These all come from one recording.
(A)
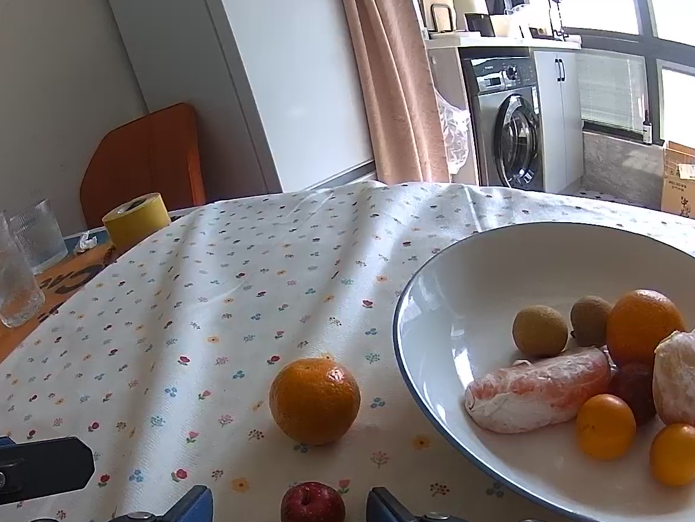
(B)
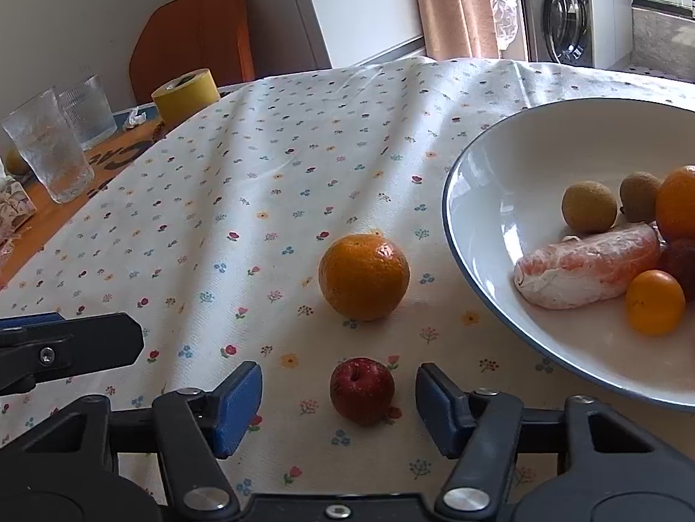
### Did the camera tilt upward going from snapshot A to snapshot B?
no

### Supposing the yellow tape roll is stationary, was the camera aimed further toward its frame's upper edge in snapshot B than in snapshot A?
no

